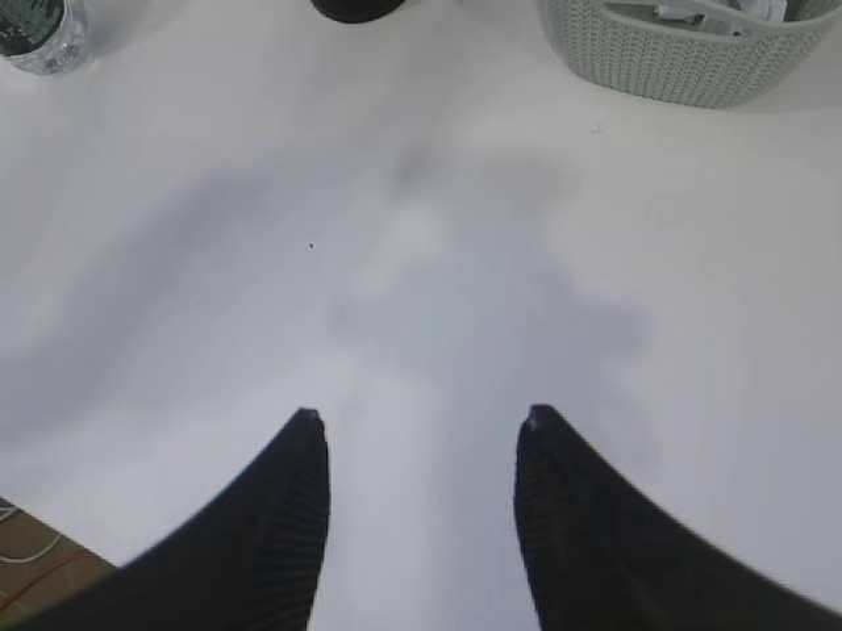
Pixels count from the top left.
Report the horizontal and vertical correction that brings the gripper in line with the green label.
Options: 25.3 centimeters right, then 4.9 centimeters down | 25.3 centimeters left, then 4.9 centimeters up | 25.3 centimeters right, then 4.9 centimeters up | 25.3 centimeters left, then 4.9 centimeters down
25.3 centimeters left, then 4.9 centimeters up
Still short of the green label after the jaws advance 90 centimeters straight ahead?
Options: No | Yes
No
